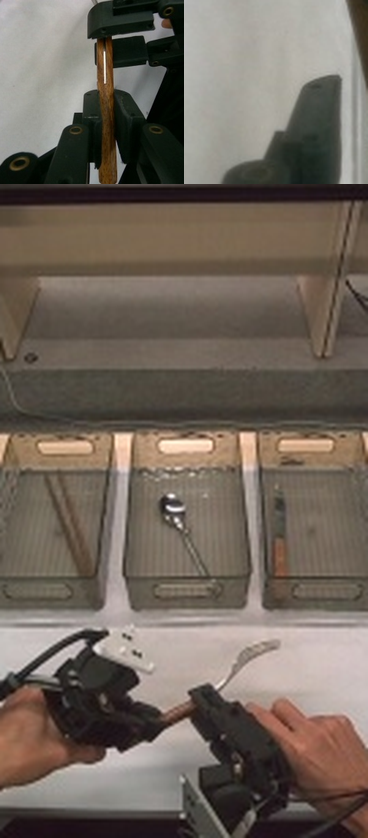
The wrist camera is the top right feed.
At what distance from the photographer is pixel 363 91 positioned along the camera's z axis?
0.263m

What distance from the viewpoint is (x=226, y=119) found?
0.523 feet

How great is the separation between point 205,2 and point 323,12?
90 millimetres

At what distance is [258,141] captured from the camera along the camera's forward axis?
173mm

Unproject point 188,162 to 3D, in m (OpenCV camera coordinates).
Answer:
(-0.028, 0.023, 0.143)

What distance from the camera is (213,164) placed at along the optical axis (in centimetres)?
15.2

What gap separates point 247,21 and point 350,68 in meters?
0.097

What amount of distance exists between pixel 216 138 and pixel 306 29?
8.3 cm

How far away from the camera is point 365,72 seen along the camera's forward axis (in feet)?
0.285

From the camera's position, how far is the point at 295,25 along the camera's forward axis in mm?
202

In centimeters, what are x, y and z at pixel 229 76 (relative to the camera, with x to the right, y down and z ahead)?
(-1.7, -0.6, 16.2)

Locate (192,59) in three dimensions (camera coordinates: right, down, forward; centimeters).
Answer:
(-2.8, -1.1, 14.8)

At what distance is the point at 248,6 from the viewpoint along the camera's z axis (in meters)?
0.173

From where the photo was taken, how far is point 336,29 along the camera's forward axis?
0.239 metres

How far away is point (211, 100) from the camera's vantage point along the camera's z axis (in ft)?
0.503
